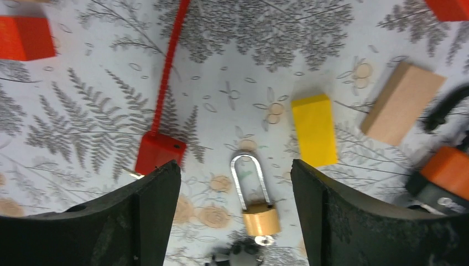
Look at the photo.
forward TCP travel left to the wooden block at <401, 102> (mm) = 31
axial distance tip to the yellow block at <315, 130> (mm) = 25
gap fingertips the small brass padlock (mm) = 75
the yellow block at <315, 130> sideways distance from gripper (mm; positive means left) = -54
sideways move to the wooden block at <401, 102> (mm; use signs: + is left) = -105
